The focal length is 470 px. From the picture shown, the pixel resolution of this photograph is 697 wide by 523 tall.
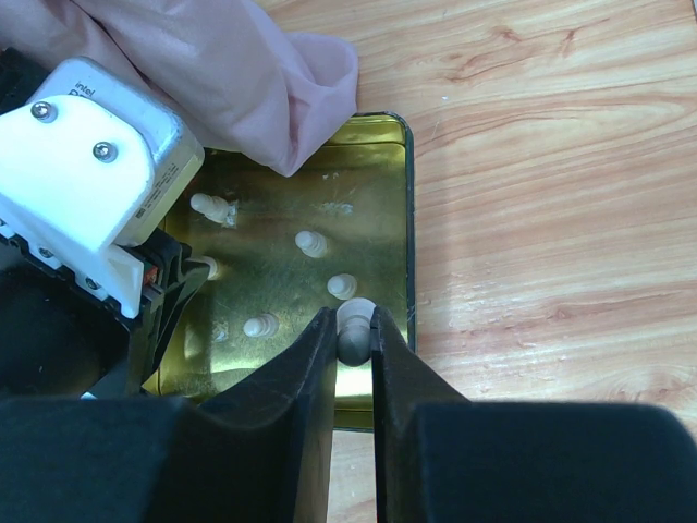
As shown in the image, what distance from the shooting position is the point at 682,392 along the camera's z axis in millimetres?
255

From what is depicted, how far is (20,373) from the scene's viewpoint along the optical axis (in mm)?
157

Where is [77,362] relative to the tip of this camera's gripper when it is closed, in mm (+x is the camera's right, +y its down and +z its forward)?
(-101, 18, 26)

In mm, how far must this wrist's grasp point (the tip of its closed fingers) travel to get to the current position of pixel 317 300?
153

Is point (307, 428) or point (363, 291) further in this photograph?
point (363, 291)

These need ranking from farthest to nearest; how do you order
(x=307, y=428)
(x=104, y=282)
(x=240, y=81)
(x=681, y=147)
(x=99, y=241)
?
(x=681, y=147)
(x=240, y=81)
(x=104, y=282)
(x=99, y=241)
(x=307, y=428)

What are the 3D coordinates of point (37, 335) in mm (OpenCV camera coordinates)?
(-106, 25, 165)

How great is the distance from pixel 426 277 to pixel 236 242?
126 millimetres

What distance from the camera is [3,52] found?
13.7 centimetres

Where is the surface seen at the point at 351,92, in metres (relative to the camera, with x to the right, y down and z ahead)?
(0.002, -0.089, 0.246)

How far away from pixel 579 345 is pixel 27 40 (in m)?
0.287

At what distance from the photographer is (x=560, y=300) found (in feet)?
0.897

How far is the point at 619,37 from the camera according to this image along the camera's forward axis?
28.1 cm

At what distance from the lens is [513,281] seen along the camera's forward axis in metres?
0.280

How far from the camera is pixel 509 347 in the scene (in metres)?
0.276

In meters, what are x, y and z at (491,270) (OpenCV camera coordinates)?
(0.088, 0.006, 0.283)

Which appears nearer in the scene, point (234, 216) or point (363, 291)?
point (363, 291)

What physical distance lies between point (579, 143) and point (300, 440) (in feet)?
0.906

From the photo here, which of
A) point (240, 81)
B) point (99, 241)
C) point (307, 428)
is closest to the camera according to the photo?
point (307, 428)

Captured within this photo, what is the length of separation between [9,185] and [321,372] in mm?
94

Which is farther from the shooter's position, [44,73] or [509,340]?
[509,340]

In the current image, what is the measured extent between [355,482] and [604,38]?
12.47 inches

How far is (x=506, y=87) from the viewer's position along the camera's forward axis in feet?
0.957

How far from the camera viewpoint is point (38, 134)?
0.126m

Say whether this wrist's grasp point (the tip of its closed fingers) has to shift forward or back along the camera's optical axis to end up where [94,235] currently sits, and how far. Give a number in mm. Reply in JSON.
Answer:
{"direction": "back", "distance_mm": 23}

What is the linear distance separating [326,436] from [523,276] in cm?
21.0

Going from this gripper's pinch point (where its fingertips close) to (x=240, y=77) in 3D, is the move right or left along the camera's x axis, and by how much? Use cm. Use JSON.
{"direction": "left", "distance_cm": 4.2}
